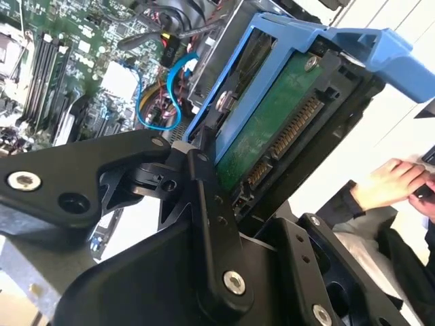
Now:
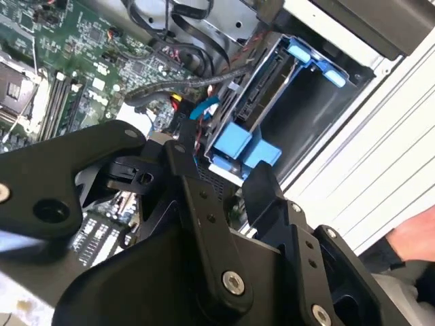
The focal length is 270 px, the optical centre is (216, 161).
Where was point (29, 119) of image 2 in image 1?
[17, 82]
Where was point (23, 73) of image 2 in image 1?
[9, 35]
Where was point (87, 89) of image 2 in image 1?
[73, 52]
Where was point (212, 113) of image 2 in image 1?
[192, 70]
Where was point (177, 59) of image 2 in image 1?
[157, 21]
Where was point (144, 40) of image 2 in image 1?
[126, 3]
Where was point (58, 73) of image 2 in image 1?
[45, 35]
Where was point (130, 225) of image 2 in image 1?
hidden
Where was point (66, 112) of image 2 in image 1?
[55, 73]
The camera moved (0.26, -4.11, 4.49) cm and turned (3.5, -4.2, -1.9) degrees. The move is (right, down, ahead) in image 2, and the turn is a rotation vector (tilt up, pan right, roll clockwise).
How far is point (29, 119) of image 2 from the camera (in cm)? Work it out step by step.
Same point in image 1: (17, 82)
Lens distortion: small
Without the rotation = (17, 82) rotated by (-3.5, 4.2, 1.9) degrees = (51, 97)
Parallax in x = 51 - 29 = 22 px
Pixels from centre = 51 - 216 = -165 px
Depth = (focal length * move right - pixels from centre * move ahead) / parallax = (270 * 0.26 - (-165) * 4.49) / 22 = (70.2 - (-740.85)) / 22 = 811.05 / 22 = 36.9 cm
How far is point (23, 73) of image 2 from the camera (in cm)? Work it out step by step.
Same point in image 1: (9, 35)
Lens distortion: small
Without the rotation = (9, 35) rotated by (-3.5, 4.2, 1.9) degrees = (47, 54)
Parallax in x = 47 - 23 = 24 px
Pixels from centre = 47 - 216 = -169 px
Depth = (focal length * move right - pixels from centre * move ahead) / parallax = (270 * 0.26 - (-169) * 4.49) / 24 = (70.2 - (-758.81)) / 24 = 829.01 / 24 = 34.5 cm
